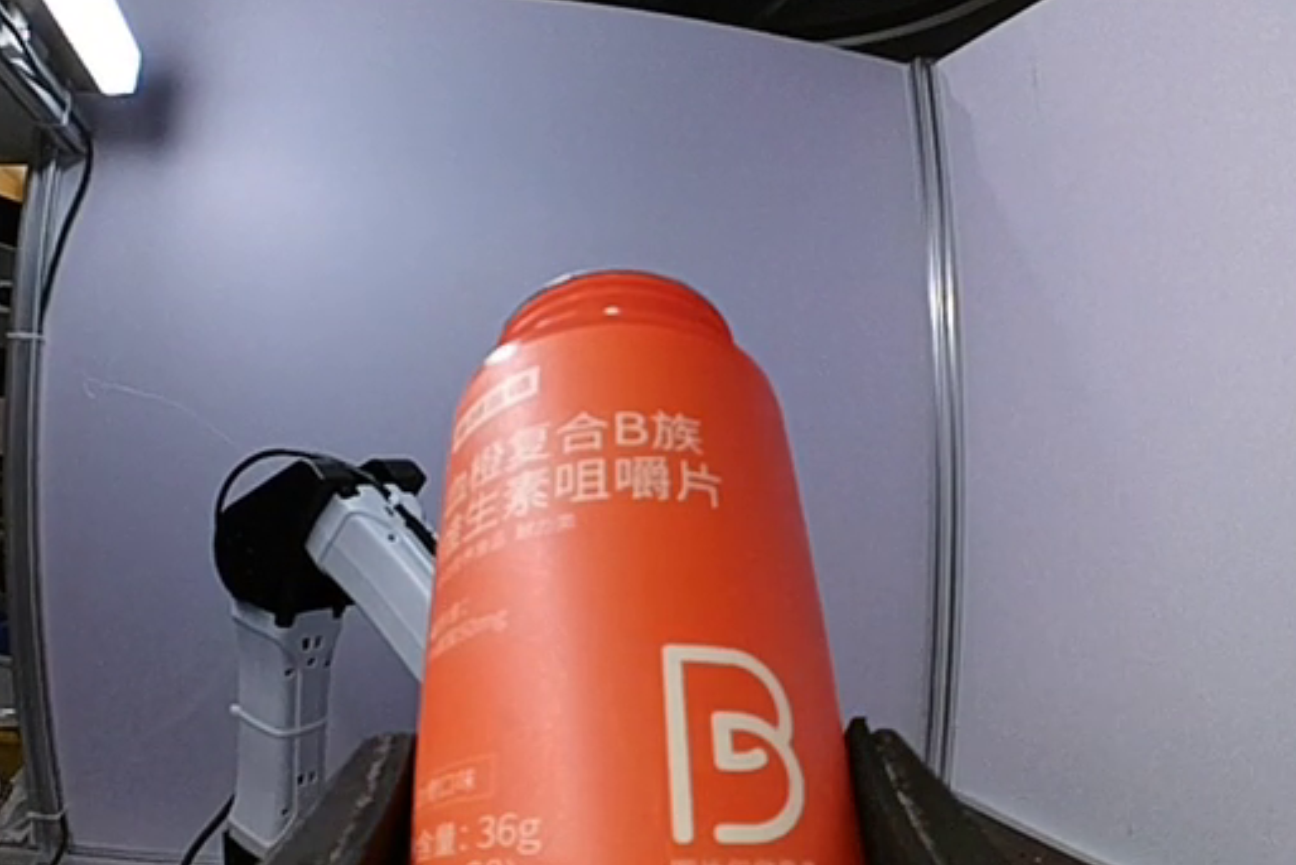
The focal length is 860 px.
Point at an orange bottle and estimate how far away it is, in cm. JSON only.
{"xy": [634, 765], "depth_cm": 7.0}
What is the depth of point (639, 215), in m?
0.910
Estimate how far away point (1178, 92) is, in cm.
68.5
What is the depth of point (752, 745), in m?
0.074
